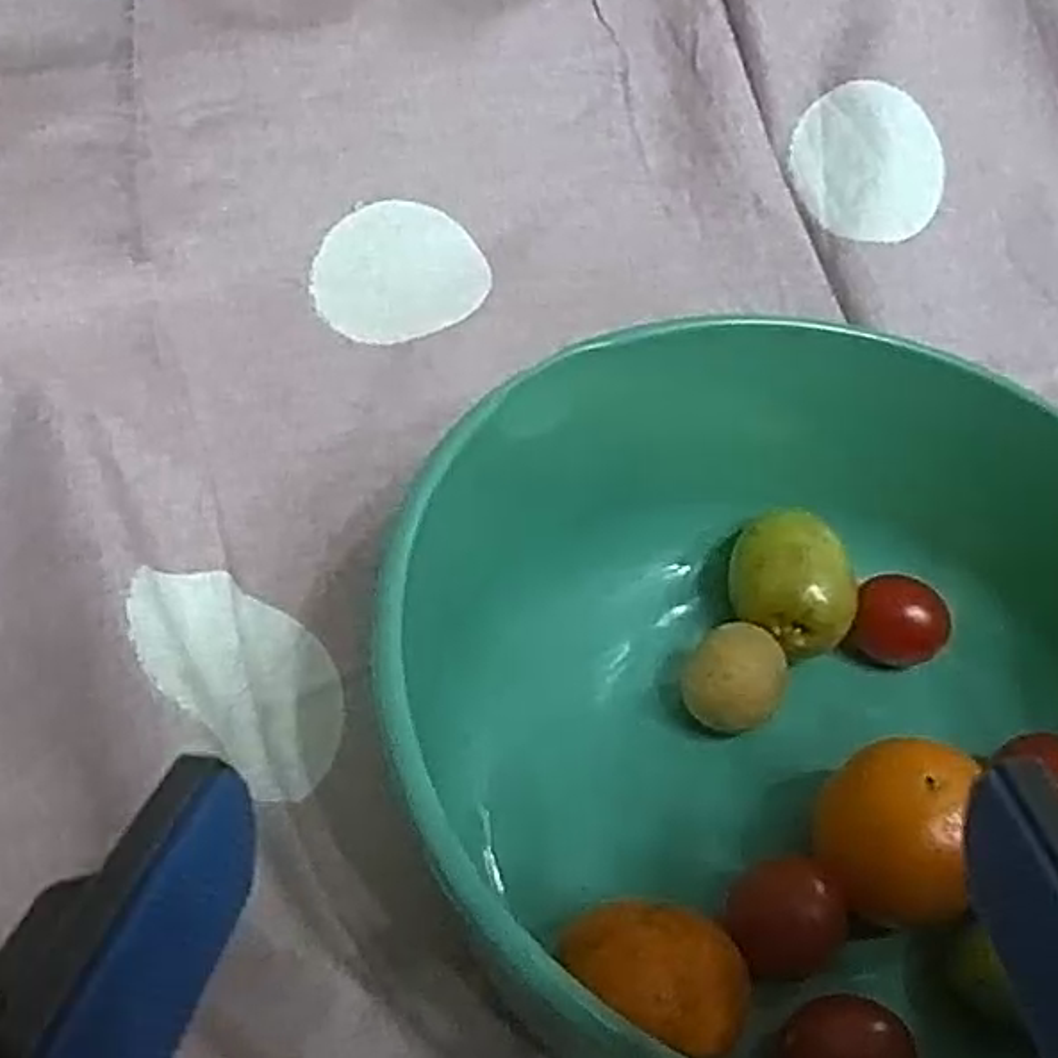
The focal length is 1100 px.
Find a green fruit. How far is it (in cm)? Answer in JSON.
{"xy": [791, 580], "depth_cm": 28.0}
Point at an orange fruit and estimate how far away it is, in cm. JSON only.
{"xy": [889, 814], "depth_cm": 22.5}
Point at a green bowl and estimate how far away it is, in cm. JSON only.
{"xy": [552, 571], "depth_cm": 27.7}
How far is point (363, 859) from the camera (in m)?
0.23
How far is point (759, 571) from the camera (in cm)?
28.3
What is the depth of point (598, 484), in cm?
27.6
